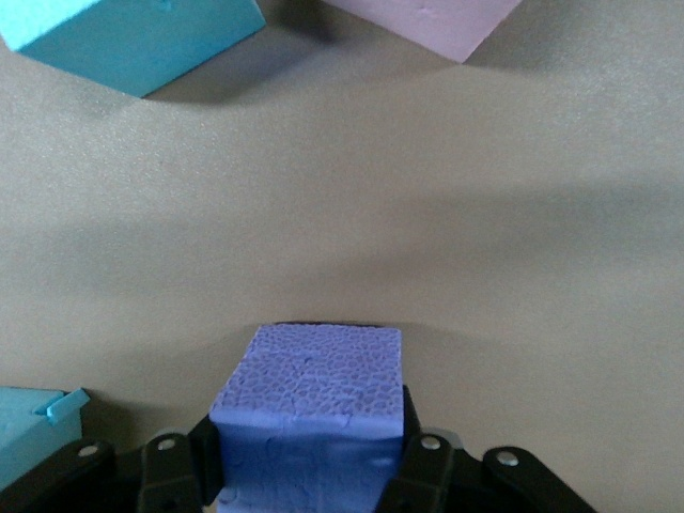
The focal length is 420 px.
Operator: Any idea how far the purple block at (320,374) is from point (22,300)?
[A] 5.7 inches
[B] 0.6 inches
[C] 2.6 inches
[D] 1.2 inches
Robot: A
Operator: Let me know the depth of the purple block at (320,374).
[A] 8.7 inches
[B] 24.2 inches
[C] 14.5 inches
[D] 5.2 inches
Robot: D
Operator: I want to know how far point (22,300) is from the camera.
[A] 31.8 inches
[B] 7.1 inches
[C] 3.4 inches
[D] 15.0 inches
Robot: B
Operator: how far away is point (378,309) from point (664,156)
[A] 7.1 inches
[B] 5.0 inches
Robot: B
Operator: What's the depth to point (482,140)?
[A] 3.2 inches
[B] 6.4 inches
[C] 9.1 inches
[D] 4.5 inches
Robot: B
